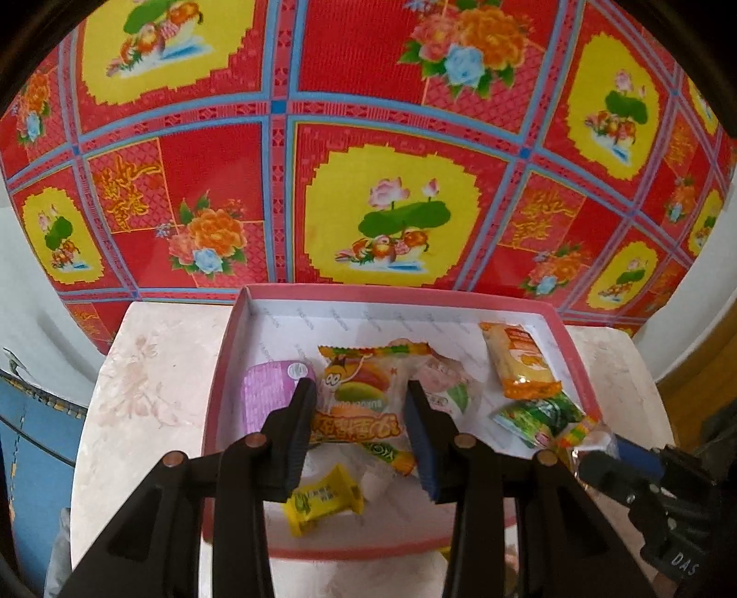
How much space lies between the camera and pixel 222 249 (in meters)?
0.178

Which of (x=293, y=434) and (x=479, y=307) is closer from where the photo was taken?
(x=293, y=434)

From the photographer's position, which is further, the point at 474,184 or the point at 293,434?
the point at 474,184

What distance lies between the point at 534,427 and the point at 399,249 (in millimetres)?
159

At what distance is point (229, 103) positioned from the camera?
4.13 inches

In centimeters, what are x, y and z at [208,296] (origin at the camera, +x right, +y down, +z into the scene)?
(-12.5, -1.5, 21.4)

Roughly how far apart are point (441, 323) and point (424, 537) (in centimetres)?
17.0

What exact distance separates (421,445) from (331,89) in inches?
6.35

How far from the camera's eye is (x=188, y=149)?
0.392 ft

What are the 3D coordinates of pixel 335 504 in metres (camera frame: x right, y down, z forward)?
(-0.011, 0.099, 0.122)

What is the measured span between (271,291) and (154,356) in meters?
0.108

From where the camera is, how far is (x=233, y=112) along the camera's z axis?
0.359 feet

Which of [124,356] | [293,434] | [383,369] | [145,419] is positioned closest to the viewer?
[293,434]

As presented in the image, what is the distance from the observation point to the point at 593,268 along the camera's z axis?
208 millimetres

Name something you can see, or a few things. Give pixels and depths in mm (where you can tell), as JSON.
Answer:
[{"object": "small yellow wrapped sweet", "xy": [323, 504], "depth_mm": 120}, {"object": "orange pillow pack", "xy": [521, 364], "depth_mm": 170}, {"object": "pink box", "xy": [571, 354], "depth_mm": 200}, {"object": "purple foil-lidded cup", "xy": [270, 391], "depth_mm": 157}, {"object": "clear crinkly burger-gummy packet", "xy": [357, 391]}]

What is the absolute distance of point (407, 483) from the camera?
0.147m

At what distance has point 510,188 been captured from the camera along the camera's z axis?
15.4 cm

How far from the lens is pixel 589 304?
250 millimetres
